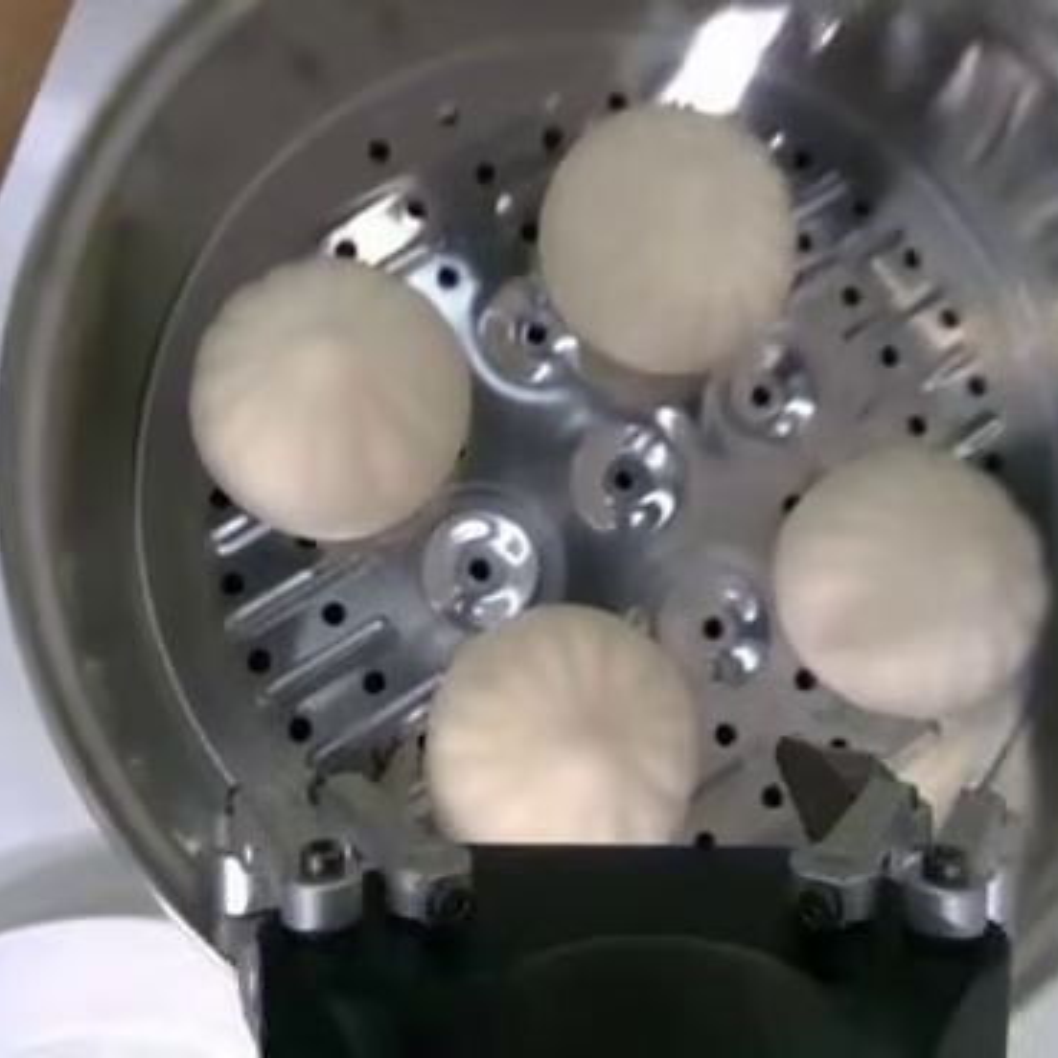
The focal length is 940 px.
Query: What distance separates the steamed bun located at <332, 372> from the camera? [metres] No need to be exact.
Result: 0.24 metres
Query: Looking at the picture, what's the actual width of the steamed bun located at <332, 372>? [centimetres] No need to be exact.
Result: 7 centimetres
